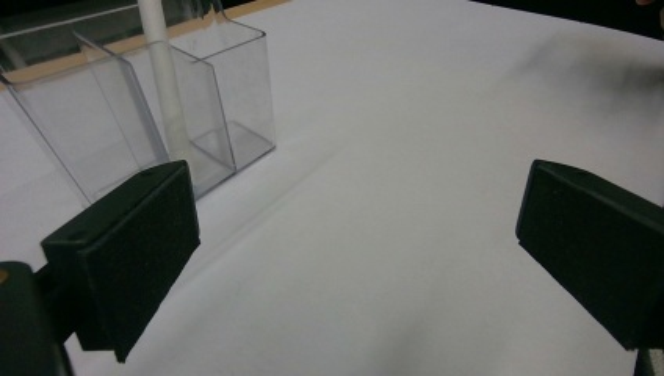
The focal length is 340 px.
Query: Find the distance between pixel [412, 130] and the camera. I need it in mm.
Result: 288 millimetres
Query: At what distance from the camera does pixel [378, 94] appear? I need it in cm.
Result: 33.2 centimetres
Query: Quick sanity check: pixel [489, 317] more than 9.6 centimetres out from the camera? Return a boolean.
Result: true
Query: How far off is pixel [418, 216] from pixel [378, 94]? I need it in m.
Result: 0.158 metres
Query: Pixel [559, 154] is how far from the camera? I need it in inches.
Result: 10.5 inches
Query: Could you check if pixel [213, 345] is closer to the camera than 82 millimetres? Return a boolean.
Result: false
